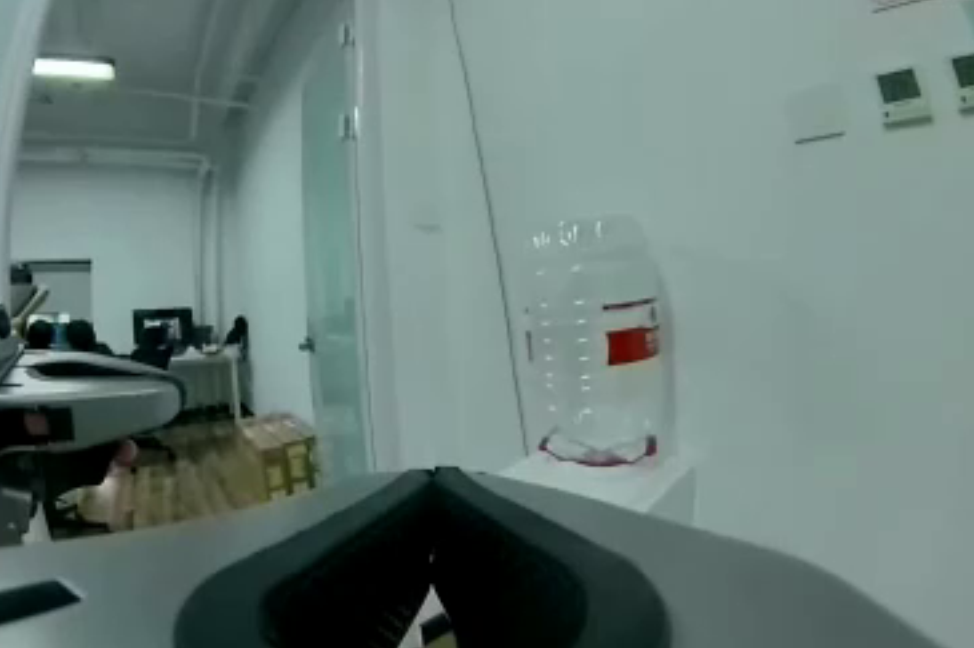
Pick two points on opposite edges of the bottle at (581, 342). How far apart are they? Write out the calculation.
Actual span ≈ 23.5 cm
Edges: (526, 345), (659, 338)
Apparent span = √((659 − 526)² + (345 − 338)²) = 133 px
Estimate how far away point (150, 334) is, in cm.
277.9
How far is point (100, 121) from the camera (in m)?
3.481
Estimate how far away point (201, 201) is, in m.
4.255
